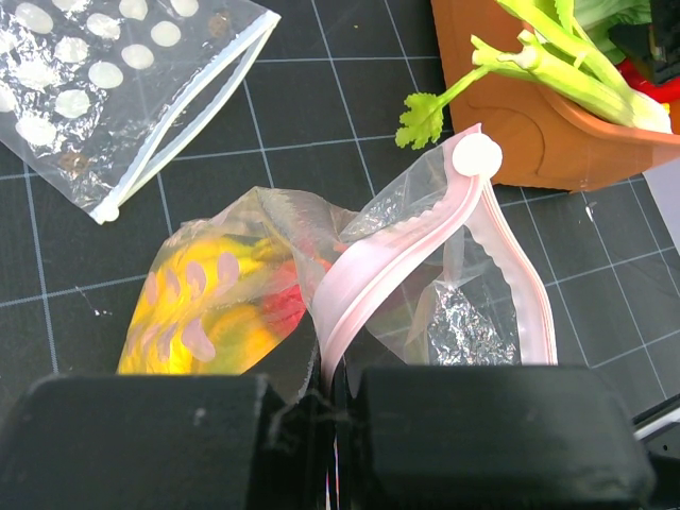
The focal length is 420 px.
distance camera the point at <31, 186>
Approximately 351 millimetres
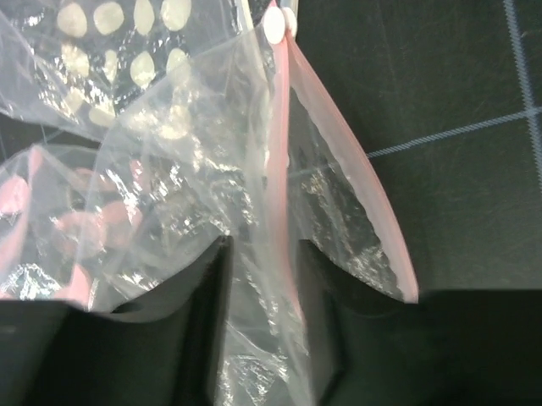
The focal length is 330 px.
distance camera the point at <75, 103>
Approximately 319 millimetres
